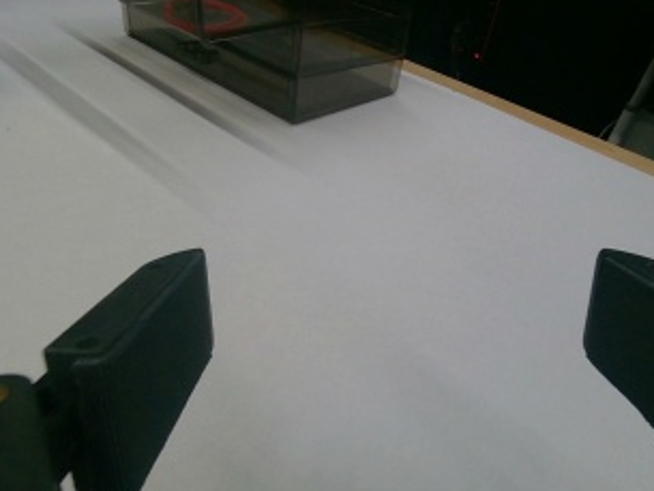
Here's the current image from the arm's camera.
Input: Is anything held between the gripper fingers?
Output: No, the space between the fingers is empty.
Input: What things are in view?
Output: Two gripper fingers, a dark see-through box, a red ring shape, a white tabletop
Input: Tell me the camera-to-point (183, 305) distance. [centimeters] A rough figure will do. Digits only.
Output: 8
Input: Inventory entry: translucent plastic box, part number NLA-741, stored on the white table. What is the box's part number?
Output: NLA-741
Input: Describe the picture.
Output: Two dark gripper fingers reach over a white tabletop, with a smoky see-through box near the far edge.
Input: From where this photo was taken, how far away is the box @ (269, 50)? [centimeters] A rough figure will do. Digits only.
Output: 34
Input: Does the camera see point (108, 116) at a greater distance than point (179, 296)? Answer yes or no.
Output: Yes.
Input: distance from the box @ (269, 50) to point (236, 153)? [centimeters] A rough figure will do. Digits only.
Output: 9
